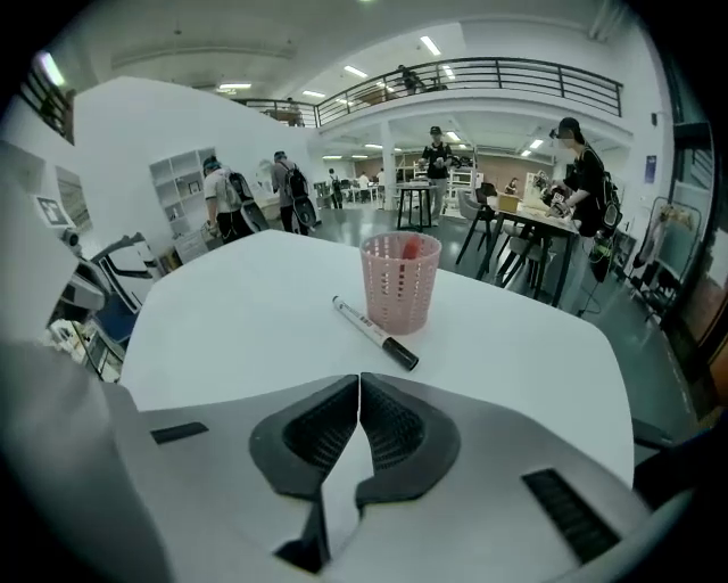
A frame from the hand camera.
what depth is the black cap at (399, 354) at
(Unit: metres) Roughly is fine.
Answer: It's roughly 0.17 metres from the lens.
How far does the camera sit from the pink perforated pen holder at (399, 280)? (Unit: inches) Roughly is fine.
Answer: Estimated at 6 inches.
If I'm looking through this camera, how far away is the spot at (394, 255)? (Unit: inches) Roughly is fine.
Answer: It's about 8 inches away.
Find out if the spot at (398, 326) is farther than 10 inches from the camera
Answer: no
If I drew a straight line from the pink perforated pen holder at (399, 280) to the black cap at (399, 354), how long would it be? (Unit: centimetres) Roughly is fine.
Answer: The distance is about 8 centimetres.
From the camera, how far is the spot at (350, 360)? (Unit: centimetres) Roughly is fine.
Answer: It's about 18 centimetres away.
